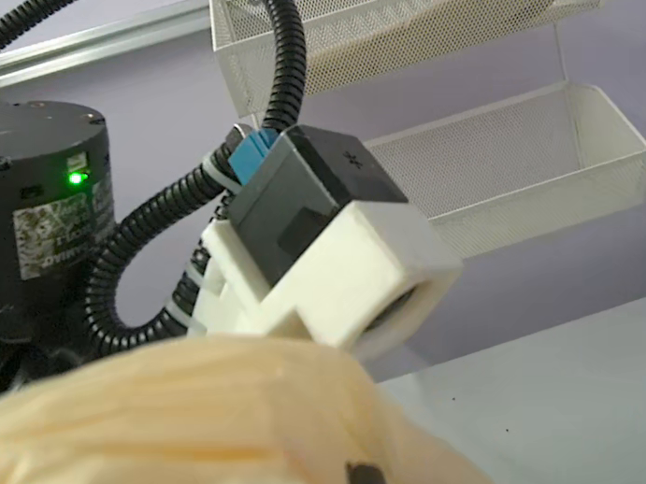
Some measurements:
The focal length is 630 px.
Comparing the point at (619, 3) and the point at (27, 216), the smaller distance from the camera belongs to the point at (27, 216).
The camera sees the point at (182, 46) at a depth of 24.2 inches.
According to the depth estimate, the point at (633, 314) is 25.9 inches from the camera.
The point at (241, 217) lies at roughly 5.9 inches from the camera.
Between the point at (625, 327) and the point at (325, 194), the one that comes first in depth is the point at (325, 194).
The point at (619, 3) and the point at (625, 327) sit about 12.2 inches from each other.
